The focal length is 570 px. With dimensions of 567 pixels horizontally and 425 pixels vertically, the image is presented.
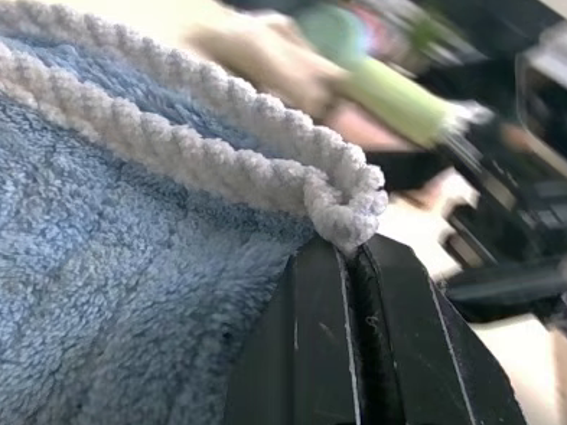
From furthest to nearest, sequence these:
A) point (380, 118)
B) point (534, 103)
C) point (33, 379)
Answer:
point (380, 118), point (534, 103), point (33, 379)

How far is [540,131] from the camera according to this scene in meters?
0.230

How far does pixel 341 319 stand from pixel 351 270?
1.4 centimetres

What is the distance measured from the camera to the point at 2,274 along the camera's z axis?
8.9 cm

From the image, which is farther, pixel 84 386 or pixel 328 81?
pixel 328 81

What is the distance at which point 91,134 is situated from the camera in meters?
0.102

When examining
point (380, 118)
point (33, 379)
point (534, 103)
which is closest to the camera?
point (33, 379)

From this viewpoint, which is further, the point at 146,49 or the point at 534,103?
the point at 534,103

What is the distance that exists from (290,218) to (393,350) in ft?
0.127

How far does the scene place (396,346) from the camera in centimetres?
6.5

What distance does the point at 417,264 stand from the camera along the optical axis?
0.263 ft

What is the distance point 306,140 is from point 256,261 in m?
0.024

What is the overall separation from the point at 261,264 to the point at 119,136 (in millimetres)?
35

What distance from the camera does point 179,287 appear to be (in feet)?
0.312

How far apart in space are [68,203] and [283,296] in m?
0.047

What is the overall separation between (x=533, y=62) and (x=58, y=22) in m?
0.179

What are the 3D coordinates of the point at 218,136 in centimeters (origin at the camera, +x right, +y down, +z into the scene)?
(-1.3, -1.5, 10.9)

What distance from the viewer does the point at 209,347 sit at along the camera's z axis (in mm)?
88

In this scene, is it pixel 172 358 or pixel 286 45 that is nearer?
pixel 172 358

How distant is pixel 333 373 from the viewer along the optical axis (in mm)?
62

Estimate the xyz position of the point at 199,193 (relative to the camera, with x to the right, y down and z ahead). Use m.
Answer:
(-0.015, -0.003, 0.103)

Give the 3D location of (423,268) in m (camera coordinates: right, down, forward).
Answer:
(0.019, 0.008, 0.079)

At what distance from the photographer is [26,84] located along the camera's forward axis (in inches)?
3.96
